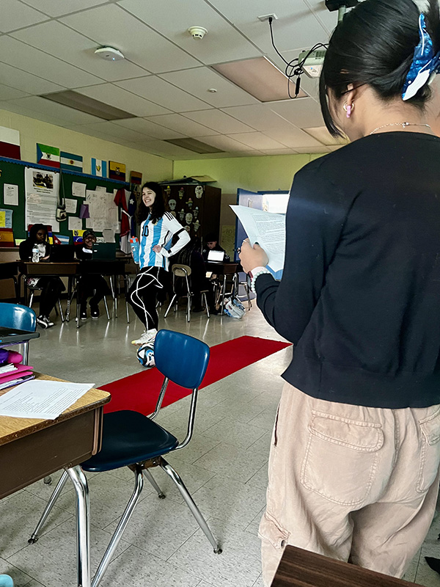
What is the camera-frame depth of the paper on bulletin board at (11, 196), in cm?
678.9
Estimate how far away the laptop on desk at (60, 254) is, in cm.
617.6
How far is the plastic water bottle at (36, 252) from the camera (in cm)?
581.2
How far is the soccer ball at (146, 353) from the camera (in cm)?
395.1
